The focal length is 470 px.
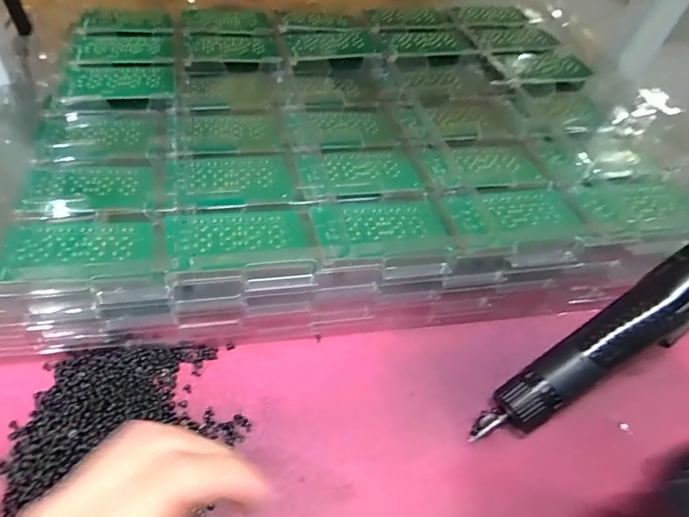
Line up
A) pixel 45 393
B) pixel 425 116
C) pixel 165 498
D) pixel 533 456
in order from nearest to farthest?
pixel 165 498 < pixel 45 393 < pixel 533 456 < pixel 425 116

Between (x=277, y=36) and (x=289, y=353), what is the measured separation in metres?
0.381

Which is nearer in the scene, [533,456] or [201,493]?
[201,493]

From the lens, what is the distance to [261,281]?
12.81 inches

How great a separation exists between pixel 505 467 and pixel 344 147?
0.950ft

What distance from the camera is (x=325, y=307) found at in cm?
37.8

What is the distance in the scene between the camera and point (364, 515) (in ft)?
0.999

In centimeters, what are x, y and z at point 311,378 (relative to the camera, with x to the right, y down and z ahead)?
(-2.6, 8.9, 35.3)

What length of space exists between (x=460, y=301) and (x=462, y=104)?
235mm

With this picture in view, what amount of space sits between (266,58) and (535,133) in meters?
0.290

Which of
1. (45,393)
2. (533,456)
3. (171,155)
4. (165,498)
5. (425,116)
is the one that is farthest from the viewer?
(425,116)

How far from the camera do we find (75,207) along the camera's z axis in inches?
13.63

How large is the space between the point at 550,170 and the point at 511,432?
242 millimetres

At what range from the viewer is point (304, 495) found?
30.3 centimetres

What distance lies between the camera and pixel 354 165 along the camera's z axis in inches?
17.12

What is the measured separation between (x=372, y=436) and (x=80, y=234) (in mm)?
260

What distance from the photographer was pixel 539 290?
0.420 m

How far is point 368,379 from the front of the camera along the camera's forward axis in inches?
14.24

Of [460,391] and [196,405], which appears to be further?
[460,391]

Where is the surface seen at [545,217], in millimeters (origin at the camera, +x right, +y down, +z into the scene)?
(164, -35, 424)

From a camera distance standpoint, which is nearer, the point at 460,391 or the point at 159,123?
the point at 460,391

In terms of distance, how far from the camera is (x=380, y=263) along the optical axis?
0.350 meters

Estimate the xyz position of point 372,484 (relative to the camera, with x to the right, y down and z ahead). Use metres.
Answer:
(0.016, 0.147, 0.316)
